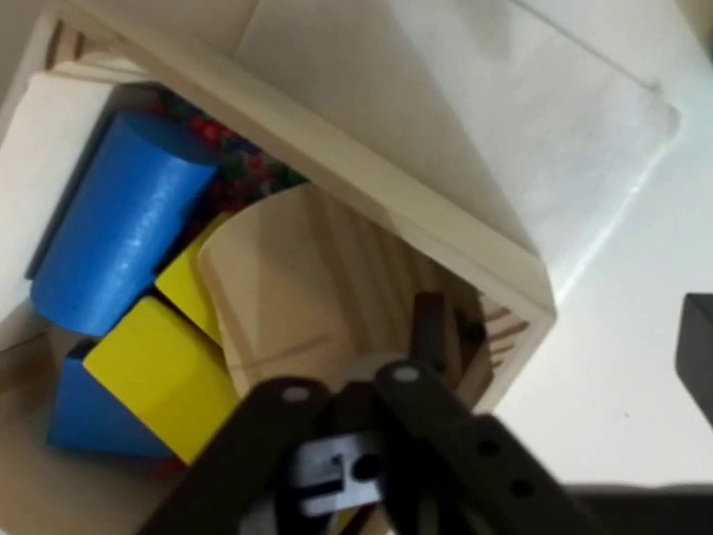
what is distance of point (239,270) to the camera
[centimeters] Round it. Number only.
20
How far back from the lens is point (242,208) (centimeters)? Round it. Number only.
22
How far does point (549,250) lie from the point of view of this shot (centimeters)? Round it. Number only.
21
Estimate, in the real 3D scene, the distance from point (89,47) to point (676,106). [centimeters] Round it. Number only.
15
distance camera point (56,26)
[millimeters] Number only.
159
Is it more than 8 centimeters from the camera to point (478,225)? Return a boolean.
True
